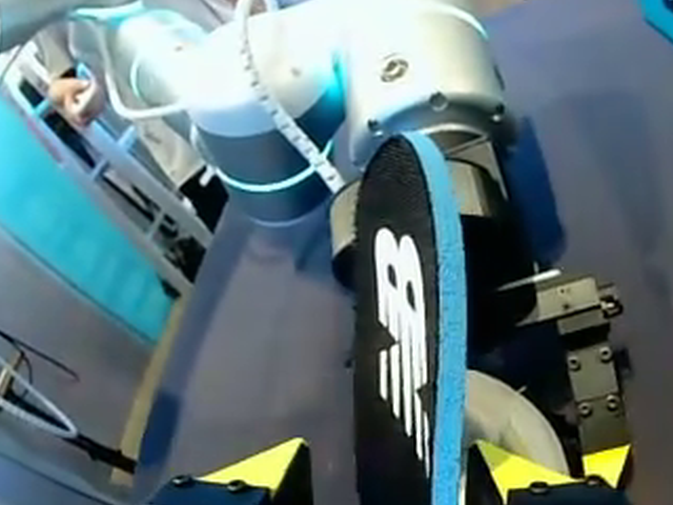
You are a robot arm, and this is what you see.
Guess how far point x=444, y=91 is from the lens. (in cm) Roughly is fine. 20 cm.
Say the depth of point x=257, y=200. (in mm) 352 mm.
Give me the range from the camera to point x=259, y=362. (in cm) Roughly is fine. 39 cm.
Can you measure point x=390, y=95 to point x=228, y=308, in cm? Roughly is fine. 34 cm.
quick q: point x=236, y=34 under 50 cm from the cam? Yes.
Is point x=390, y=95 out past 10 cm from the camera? Yes.
